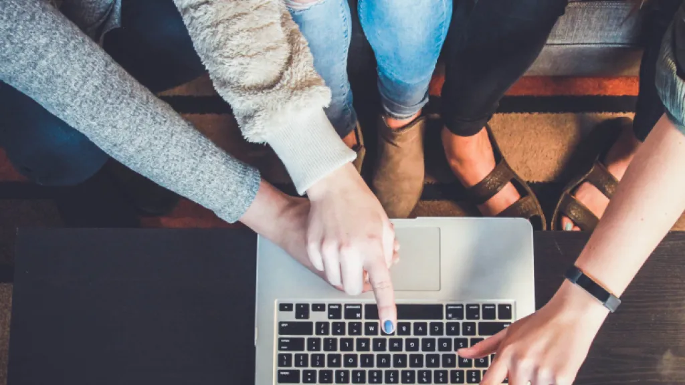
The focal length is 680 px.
What distance separates the spacebar key seen at column 409, row 311 from the camera?
(A) 31 inches (B) 17 inches (C) 10 inches
(A) 31 inches
What's the 3D distance the brown suede boot seen at column 399, row 167 to the laptop seen at column 429, row 308?
(A) 10 inches (B) 16 inches
(B) 16 inches
Compute the norm of the vector from the laptop keyboard seen at column 377, row 351 to the spacebar key seen at column 409, row 311.
(A) 2 inches (B) 1 inch
(A) 2 inches
is the brown suede boot seen at column 399, row 167 nearer to camera compared to the cream ribbed cuff seen at column 310, row 148
(A) No (B) Yes
(A) No
If I'm looking through this camera, how far away is the laptop keyboard seen at column 377, row 351?
(A) 19 inches (B) 31 inches
(B) 31 inches
Camera-to-laptop seen at column 429, row 308 range?
(A) 31 inches (B) 15 inches
(A) 31 inches
dist the cream ribbed cuff seen at column 310, row 148 to the brown leather sandal seen at column 593, row 178?
(A) 14 inches (B) 25 inches
(B) 25 inches
